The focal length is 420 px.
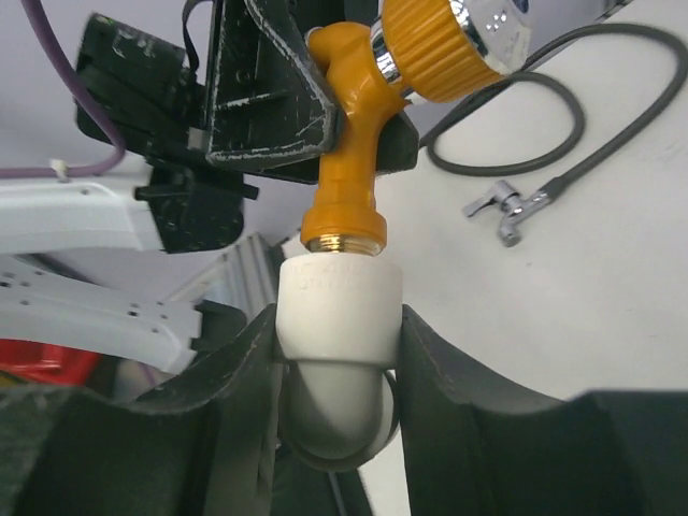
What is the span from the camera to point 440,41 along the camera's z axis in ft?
0.35

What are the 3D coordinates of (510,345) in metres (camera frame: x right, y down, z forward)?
(0.167, 0.083, 0.424)

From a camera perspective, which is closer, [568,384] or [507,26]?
[507,26]

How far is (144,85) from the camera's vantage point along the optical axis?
0.24 metres

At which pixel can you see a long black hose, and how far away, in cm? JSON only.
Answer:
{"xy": [543, 129], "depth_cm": 56.6}

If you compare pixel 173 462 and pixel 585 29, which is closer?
pixel 173 462

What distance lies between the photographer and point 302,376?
0.358 ft

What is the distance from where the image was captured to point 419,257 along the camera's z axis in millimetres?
546

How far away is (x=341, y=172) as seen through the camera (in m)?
0.13

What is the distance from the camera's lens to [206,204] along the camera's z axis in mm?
291

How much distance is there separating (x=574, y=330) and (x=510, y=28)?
368 mm

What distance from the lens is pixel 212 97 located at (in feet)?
0.59

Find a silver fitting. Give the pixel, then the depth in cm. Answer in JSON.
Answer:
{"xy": [505, 211], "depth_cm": 50.8}

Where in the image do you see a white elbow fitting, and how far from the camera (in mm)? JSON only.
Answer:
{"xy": [341, 303], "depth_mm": 109}

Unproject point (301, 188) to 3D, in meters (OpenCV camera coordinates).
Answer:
(-0.076, -0.130, 0.731)

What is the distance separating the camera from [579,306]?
0.41 metres

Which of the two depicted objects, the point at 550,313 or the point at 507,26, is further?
the point at 550,313

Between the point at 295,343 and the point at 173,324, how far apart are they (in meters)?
0.35

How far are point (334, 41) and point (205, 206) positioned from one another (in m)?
0.18

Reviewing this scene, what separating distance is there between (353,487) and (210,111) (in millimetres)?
384
